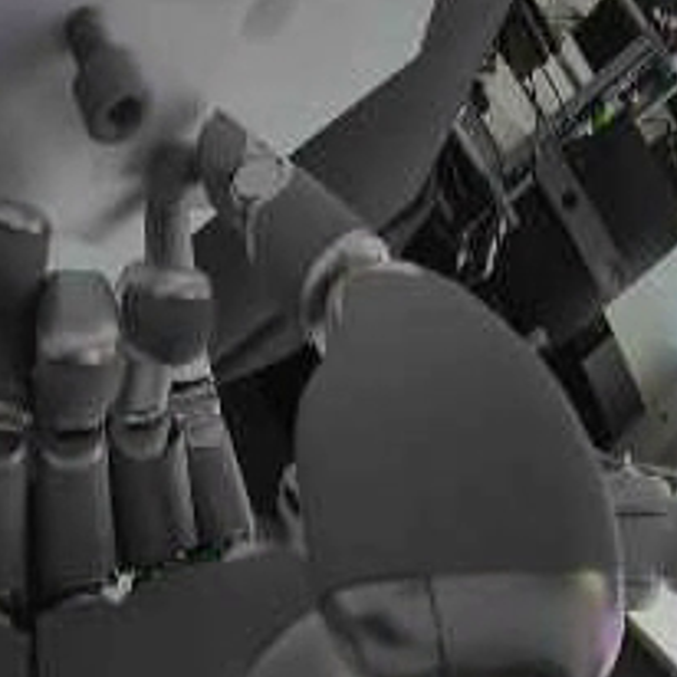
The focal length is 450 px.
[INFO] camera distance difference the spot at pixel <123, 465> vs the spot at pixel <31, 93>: 0.029 m
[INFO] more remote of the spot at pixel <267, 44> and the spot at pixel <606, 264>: the spot at pixel <606, 264>
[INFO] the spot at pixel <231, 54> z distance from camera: 0.108 m
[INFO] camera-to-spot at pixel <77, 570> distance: 0.075 m
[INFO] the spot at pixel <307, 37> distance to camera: 0.128 m
